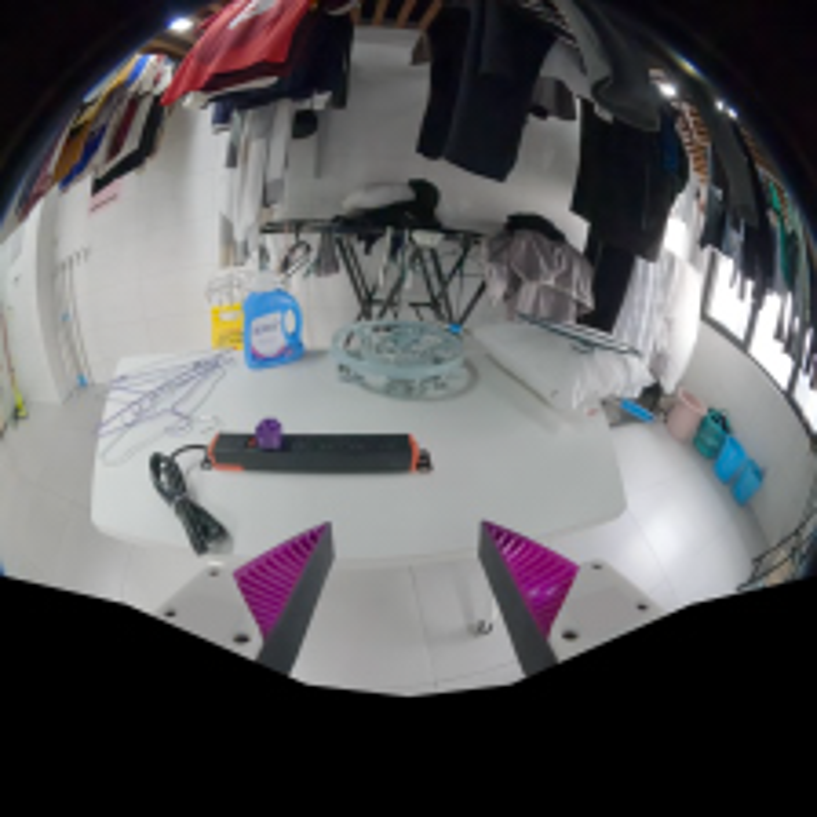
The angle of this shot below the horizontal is 33°.
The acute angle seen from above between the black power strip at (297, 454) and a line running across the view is 10°.
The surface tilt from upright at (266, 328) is 0°.
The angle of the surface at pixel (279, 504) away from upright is 90°.
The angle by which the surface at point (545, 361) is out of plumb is 49°.
